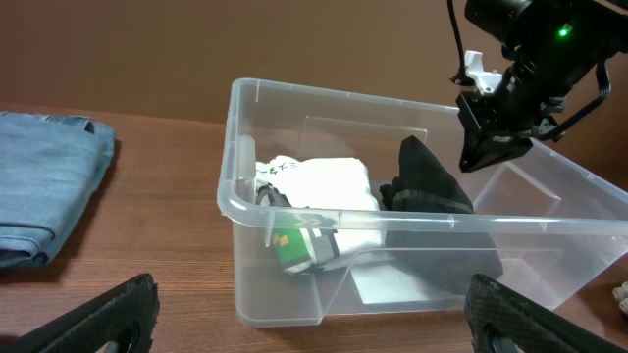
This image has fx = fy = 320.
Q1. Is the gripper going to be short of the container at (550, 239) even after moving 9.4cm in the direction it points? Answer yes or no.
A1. Yes.

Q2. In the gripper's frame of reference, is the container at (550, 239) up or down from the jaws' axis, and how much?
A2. 8.1cm down.

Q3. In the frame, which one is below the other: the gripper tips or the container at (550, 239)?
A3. The gripper tips.

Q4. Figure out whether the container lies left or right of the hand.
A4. Right.

